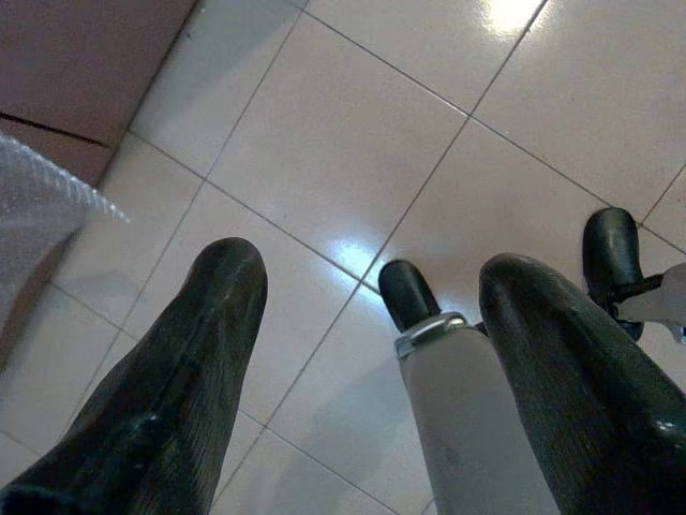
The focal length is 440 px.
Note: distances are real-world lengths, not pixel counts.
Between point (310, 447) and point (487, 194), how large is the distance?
0.501 metres

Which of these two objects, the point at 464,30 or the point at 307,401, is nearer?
the point at 464,30

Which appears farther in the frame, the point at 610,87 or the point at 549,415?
the point at 610,87

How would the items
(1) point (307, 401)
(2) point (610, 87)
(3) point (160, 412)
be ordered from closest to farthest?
(3) point (160, 412)
(2) point (610, 87)
(1) point (307, 401)

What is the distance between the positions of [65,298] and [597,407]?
84.7 cm

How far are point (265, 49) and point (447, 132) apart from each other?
299 millimetres

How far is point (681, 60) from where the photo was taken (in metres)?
0.580

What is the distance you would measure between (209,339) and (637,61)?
728 millimetres

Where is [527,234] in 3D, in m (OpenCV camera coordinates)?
(0.275, -0.033, 0.643)

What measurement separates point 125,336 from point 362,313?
0.409m

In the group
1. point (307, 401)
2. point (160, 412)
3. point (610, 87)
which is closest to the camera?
point (160, 412)

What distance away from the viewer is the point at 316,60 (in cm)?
63.7

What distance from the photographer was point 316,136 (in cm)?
65.3

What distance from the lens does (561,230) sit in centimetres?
63.1

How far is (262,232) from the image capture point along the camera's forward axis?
0.688 m

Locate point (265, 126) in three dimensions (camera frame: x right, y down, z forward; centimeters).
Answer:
(-12.1, -20.0, 66.1)

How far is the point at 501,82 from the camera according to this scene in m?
0.610

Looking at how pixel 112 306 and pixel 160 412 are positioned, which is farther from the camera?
pixel 112 306

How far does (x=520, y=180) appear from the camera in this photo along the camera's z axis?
632 millimetres

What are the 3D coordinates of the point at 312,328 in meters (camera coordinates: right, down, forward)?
(-0.051, 0.116, 0.694)

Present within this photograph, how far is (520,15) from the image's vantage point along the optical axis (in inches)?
23.66

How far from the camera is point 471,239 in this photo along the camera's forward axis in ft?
2.153

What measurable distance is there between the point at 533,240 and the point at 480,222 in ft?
0.268
